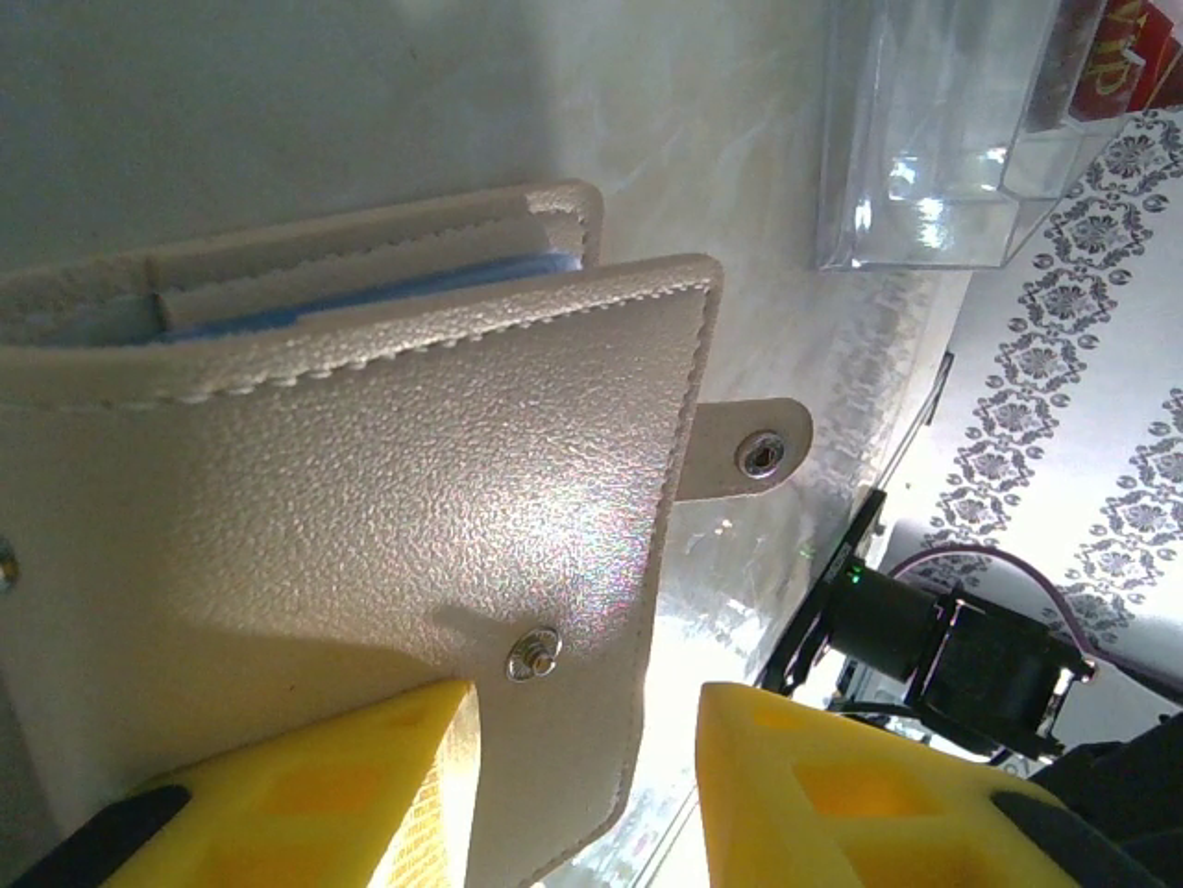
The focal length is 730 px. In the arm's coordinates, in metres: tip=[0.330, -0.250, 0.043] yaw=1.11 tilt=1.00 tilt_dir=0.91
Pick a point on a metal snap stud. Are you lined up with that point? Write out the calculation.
Metal snap stud: at (536, 652)
Where the gripper would land, going straight down: (538, 688)
Error right in the picture ~ 0.001 m
Error up in the picture ~ 0.006 m
Picture right, in the arm's axes = (cos(yaw), sin(yaw)) = (cos(1.11), sin(1.11)) = (0.445, 0.896)
Picture up, in the arm's axes = (-sin(yaw), cos(yaw)) = (-0.896, 0.445)
Move = error right * picture right + error up * picture up = 0.001 * (0.445, 0.896) + 0.006 * (-0.896, 0.445) = (-0.005, 0.004) m
Goal = tip + move = (0.330, -0.250) + (-0.005, 0.004) = (0.325, -0.246) m
Distance to move = sqrt((-0.005)**2 + 0.004**2) = 0.006 m
Lined up (within 0.02 m)? 0.006 < 0.02, so yes
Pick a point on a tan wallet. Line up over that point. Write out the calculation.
Tan wallet: at (268, 528)
Where the gripper would land, going straight down: (538, 688)
Error right in the picture ~ -0.024 m
Error up in the picture ~ 0.043 m
Picture right, in the arm's axes = (cos(yaw), sin(yaw)) = (cos(1.11), sin(1.11)) = (0.445, 0.896)
Picture up, in the arm's axes = (-sin(yaw), cos(yaw)) = (-0.896, 0.445)
Move = error right * picture right + error up * picture up = -0.024 * (0.445, 0.896) + 0.043 * (-0.896, 0.445) = (-0.049, -0.002) m
Goal = tip + move = (0.330, -0.250) + (-0.049, -0.002) = (0.281, -0.252) m
Distance to move = sqrt((-0.049)**2 + (-0.002)**2) = 0.049 m
Lined up before moving (within 0.02 m)? 0.049 >= 0.02, so no
